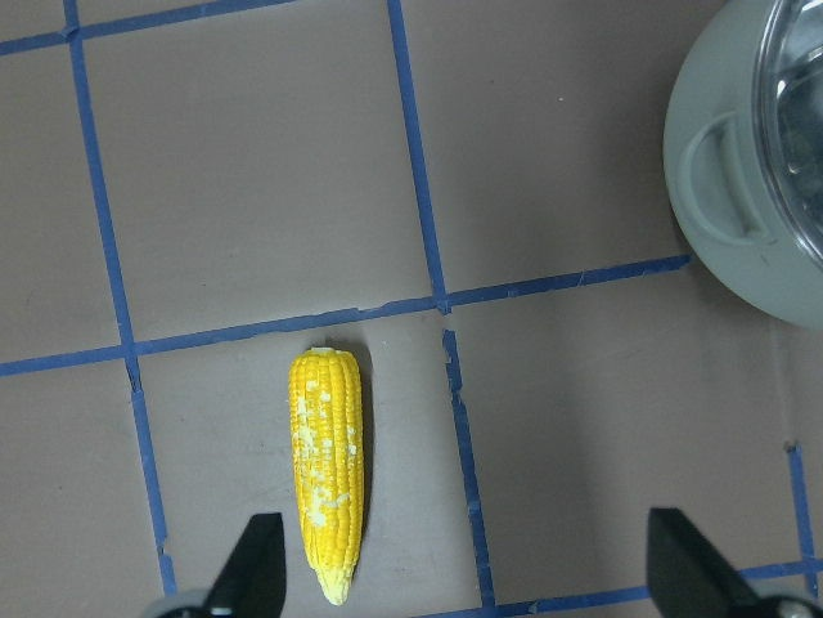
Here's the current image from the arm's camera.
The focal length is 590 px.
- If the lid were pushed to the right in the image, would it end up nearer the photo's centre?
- no
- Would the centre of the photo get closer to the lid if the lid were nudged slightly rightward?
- no
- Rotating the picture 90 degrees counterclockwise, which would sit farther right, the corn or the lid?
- the corn
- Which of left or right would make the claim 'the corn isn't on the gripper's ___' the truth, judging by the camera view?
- right
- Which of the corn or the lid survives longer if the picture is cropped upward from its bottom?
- the lid
